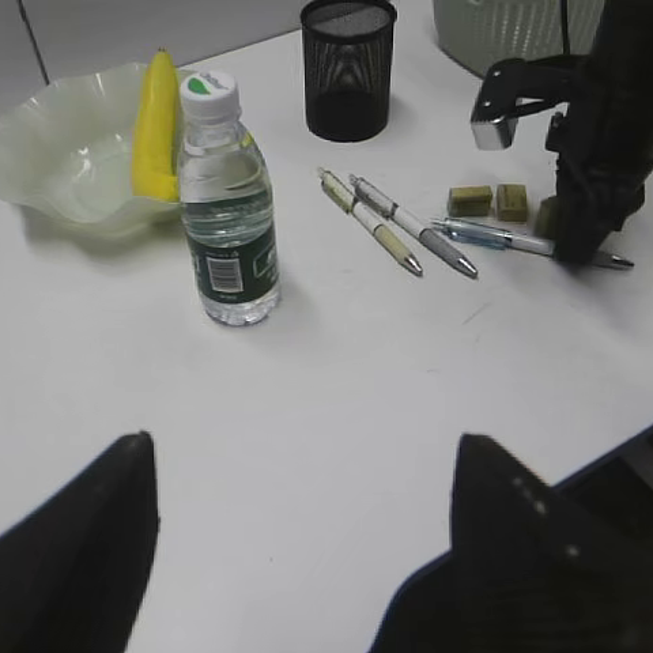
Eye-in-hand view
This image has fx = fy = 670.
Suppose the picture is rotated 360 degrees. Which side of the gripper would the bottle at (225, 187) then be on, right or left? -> Left
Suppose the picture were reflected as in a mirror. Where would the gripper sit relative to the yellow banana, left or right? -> Left
